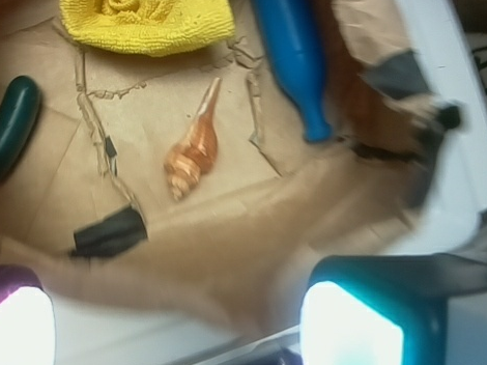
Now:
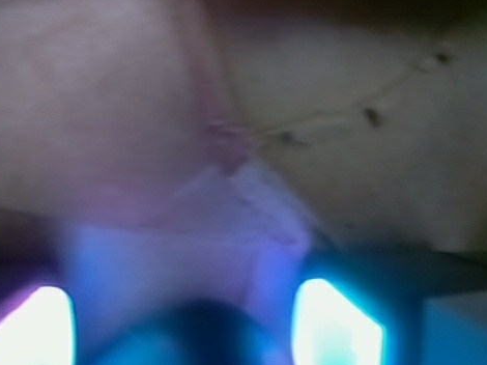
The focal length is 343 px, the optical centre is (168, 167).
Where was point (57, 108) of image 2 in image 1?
[41, 71]
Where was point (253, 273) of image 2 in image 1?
[78, 129]
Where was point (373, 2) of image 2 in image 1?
[124, 68]
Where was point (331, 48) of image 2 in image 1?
[111, 76]
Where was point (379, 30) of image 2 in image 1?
[124, 75]
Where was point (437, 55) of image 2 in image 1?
[139, 84]
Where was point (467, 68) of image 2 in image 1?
[148, 90]
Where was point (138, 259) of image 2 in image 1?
[48, 116]
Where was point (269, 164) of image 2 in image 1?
[89, 100]
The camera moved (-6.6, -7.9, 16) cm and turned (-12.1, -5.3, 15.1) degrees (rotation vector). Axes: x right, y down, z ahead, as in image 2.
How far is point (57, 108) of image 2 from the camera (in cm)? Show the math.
Match in image 1: (41, 71)
Lens distortion: small
Corrected for the turn = (41, 71) rotated by (12.1, 5.3, -15.1) degrees = (37, 28)
Parallax in y = 28 - 108 = -80 px
Pixels from centre = 28 - 167 = -139 px
Depth = (focal length * move down - pixels from centre * move ahead) / parallax = (343 * (-7.9) - (-139) * 16) / (-80) = (-2709.7 - (-2224)) / (-80) = -485.7 / (-80) = 6.1 cm
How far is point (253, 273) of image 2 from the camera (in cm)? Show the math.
Match in image 1: (78, 129)
Lens distortion: small
Corrected for the turn = (78, 129) rotated by (12.1, 5.3, -15.1) degrees = (92, 77)
Parallax in y = 77 - 273 = -196 px
Pixels from centre = 77 - 167 = -90 px
Depth = (focal length * move down - pixels from centre * move ahead) / parallax = (343 * (-7.9) - (-90) * 16) / (-196) = (-2709.7 - (-1440)) / (-196) = -1269.7 / (-196) = 6.5 cm
